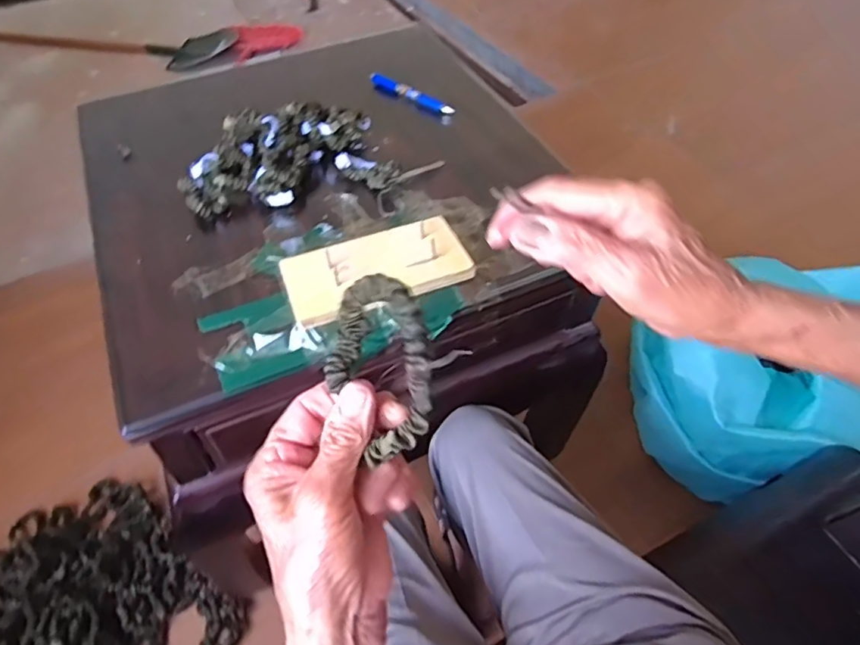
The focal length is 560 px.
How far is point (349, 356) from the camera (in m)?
0.266
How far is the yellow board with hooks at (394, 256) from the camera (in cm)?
57.3
